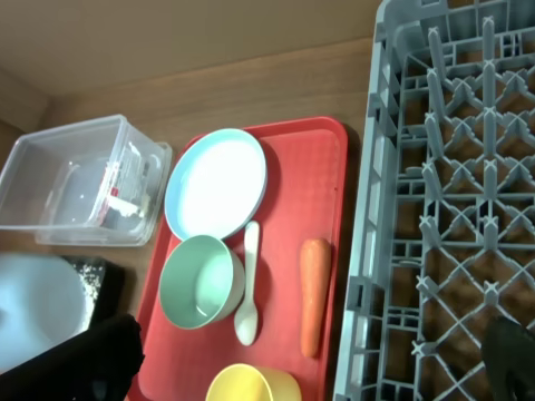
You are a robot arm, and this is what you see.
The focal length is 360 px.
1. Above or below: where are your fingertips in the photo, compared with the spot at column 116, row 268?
Below.
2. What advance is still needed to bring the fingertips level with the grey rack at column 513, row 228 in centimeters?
About 23.8 centimetres.
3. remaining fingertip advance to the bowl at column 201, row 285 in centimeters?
About 33.3 centimetres.
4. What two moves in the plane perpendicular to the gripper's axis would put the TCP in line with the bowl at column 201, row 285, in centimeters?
Left 15.4 centimetres, down 24.5 centimetres.
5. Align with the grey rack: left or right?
Right.
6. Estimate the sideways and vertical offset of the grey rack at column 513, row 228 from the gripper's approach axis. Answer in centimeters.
Right 19.7 centimetres, down 10.1 centimetres.
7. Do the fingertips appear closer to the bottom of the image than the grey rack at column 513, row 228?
Yes.
